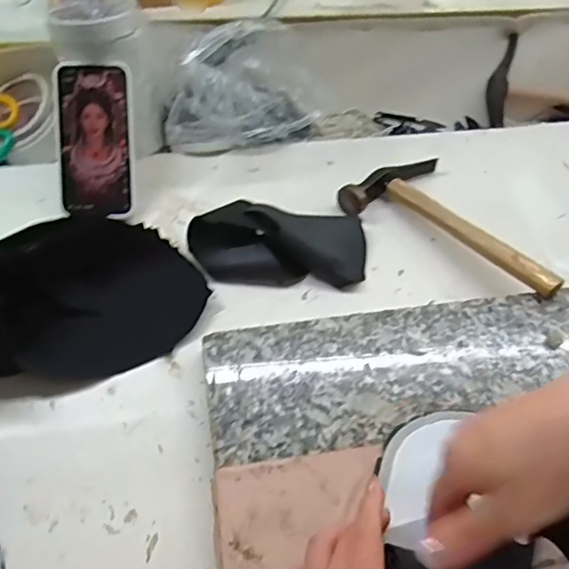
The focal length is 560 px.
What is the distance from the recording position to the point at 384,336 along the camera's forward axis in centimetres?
50.4

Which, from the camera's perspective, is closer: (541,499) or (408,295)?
(541,499)

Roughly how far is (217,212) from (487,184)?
1.095 feet

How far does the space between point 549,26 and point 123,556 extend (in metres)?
0.827

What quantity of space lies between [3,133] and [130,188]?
201 millimetres

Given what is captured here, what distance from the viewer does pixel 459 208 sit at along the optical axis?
0.651m

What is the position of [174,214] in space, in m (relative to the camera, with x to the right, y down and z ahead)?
(-0.123, -0.078, 0.625)

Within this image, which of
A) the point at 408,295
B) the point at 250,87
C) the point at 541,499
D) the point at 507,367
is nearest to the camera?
the point at 541,499

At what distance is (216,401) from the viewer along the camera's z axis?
18.09 inches

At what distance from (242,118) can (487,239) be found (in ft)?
1.037

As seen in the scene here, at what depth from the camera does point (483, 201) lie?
66.2 centimetres

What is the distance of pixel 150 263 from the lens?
21.66 inches

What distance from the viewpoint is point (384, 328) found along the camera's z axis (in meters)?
0.509

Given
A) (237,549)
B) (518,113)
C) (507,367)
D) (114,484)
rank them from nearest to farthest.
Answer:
1. (237,549)
2. (114,484)
3. (507,367)
4. (518,113)

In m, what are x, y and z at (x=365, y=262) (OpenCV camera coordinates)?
(0.086, -0.024, 0.594)

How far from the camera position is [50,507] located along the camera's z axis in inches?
16.88

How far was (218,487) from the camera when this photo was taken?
1.359 ft

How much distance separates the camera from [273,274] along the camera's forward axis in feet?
1.855

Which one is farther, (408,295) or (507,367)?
(408,295)

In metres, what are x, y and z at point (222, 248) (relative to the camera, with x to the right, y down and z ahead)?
(-0.063, -0.037, 0.569)

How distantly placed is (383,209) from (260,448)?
328 mm

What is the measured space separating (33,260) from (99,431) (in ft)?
0.533

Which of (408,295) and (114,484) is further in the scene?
(408,295)
